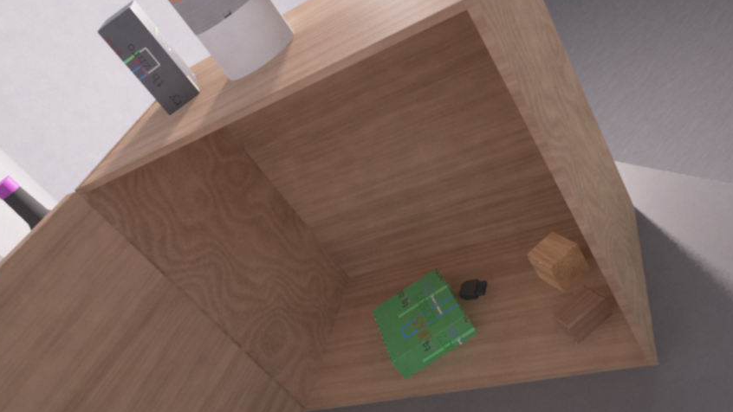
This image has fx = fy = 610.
1. quick q: the spot at pixel [642, 30] farther from cam than the spot at pixel [258, 249]? Answer in JSON.
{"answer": true}
2. Work out how far the spot at pixel [112, 308] is from the camera's viewpoint. Answer in cm. Answer in JSON.
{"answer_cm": 47.3}
3. I need to know: is the spot at pixel [560, 35] nearer the camera than the box near [422, 324] is? Answer in JSON.
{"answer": false}
4. Who's closer to the camera, the plug near [472, 289] or the spot at pixel [575, 55]? Answer in JSON.
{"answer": "plug near [472, 289]"}
5. What's the distance from my viewpoint to the block near [558, 261] in cm? Answer in JSON.
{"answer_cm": 52.7}
6. Is the spot at pixel [703, 268] at a shallower depth than the spot at pixel [524, 173]? Answer in JSON.
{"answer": true}
